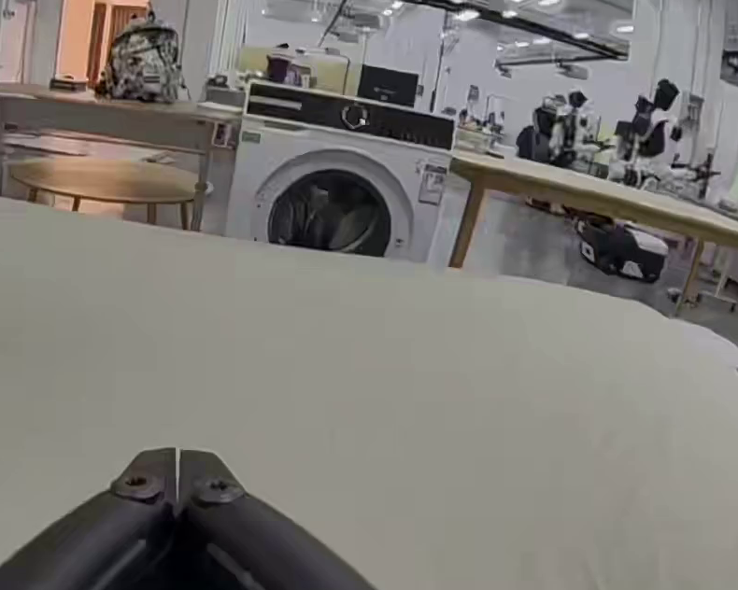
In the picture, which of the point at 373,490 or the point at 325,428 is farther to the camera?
the point at 325,428

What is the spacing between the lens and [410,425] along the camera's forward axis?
50.5 centimetres

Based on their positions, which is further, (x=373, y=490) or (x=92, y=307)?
(x=92, y=307)

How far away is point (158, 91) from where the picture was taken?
1.434 meters

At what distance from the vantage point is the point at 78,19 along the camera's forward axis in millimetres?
5400

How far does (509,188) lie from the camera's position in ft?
4.979

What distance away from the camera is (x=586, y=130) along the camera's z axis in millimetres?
6288

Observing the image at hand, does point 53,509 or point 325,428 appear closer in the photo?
point 53,509

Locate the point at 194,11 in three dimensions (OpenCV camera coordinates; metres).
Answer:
(-1.866, -3.322, 5.359)

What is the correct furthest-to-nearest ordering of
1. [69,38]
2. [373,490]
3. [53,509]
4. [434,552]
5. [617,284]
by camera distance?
1. [69,38]
2. [617,284]
3. [373,490]
4. [434,552]
5. [53,509]

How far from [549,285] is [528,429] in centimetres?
59.6

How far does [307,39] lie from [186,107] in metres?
7.115

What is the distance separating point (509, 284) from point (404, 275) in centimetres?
23.6

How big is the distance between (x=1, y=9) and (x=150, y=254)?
19.036 ft

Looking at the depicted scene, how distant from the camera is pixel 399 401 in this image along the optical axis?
53.9cm

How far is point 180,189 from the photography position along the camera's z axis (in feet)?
5.498

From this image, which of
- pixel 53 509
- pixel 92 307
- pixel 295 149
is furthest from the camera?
pixel 295 149

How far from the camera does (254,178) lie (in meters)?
1.390

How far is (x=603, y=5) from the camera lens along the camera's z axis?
7.669 meters

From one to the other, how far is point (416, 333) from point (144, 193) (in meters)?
1.190

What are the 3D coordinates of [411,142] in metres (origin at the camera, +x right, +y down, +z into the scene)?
(0.127, -0.402, 1.414)

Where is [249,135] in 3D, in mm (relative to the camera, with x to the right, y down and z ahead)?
(-304, -422, 1340)

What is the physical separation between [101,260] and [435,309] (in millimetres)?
492
